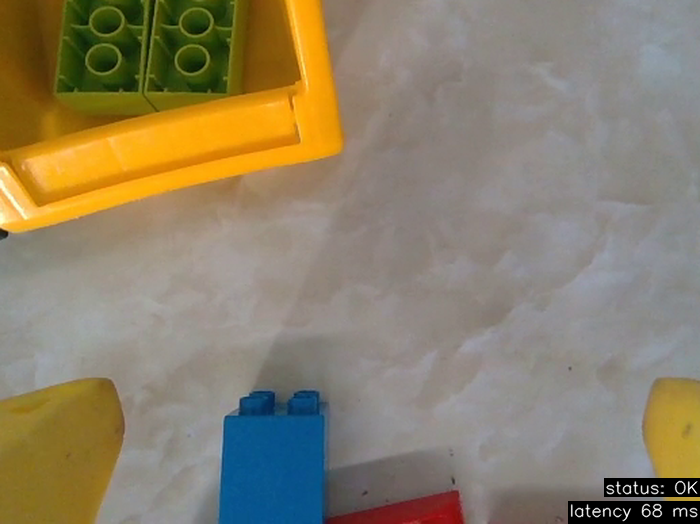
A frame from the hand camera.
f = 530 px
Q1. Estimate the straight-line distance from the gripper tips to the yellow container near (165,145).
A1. 12.4 centimetres

